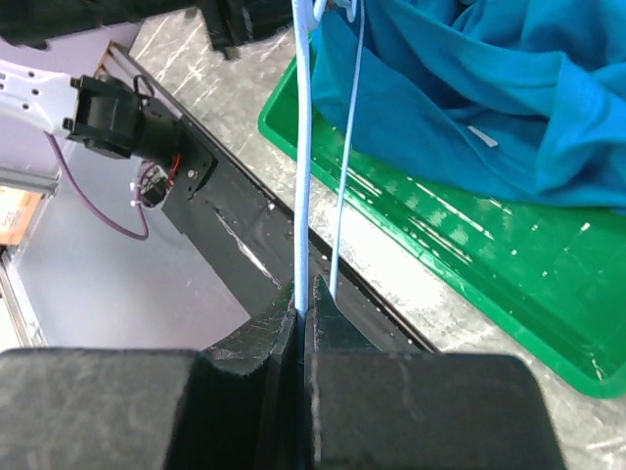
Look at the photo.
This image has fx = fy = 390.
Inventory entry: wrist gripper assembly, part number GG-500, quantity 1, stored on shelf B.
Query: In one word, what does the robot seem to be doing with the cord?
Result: Gripping
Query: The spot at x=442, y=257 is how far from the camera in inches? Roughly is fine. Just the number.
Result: 12
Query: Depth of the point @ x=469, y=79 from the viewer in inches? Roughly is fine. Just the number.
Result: 11
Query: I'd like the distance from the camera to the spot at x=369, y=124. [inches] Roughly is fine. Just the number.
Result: 14
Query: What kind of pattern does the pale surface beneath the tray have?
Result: Mottled grey and white
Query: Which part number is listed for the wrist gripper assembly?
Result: GG-500
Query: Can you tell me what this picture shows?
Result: A robot gripper holds a light blue cord above a work area with a green tray holding blue fabric, and other robot arm parts are visible nearby.
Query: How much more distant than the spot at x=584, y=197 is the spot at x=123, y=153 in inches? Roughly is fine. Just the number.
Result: 8
